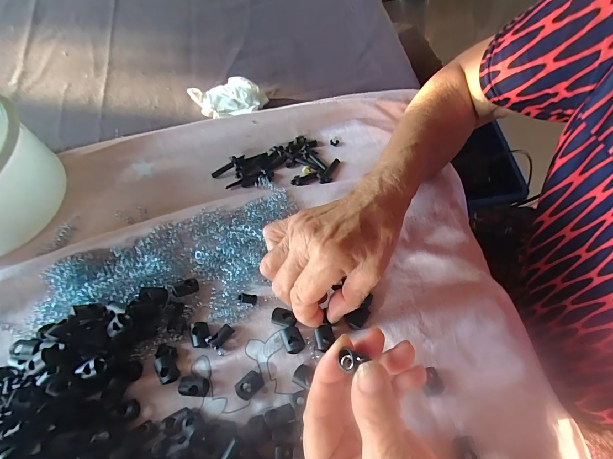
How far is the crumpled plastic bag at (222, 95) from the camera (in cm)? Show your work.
Edges: (187, 90), (268, 100)
Real size ≈ 9.6 cm
Apparent size = √((268 - 187)² + (100 - 90)²) = 82 px
Focal length ≈ 310 px
Depth = focal length × real size / apparent size = 310 × 9.6 / 82 = 36.3 cm
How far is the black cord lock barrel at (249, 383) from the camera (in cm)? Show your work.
Edges: (237, 396), (261, 373)
Real size ≈ 2.5 cm
Apparent size = √((261 - 237)² + (396 - 373)²) = 33 px
Depth = focal length × real size / apparent size = 310 × 2.5 / 33 = 23.5 cm
